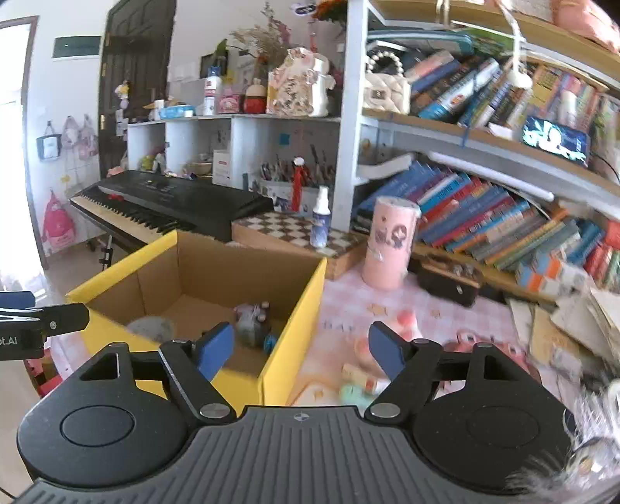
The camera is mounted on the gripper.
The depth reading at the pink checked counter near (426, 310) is 46.8cm.
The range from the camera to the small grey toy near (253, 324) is 34.9cm.
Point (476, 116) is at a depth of 48.2cm.
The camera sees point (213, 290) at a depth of 42.9cm.
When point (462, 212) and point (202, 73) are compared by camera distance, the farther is point (202, 73).
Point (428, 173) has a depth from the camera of 59.1cm.
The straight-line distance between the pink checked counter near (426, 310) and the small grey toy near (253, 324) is 30.4cm.
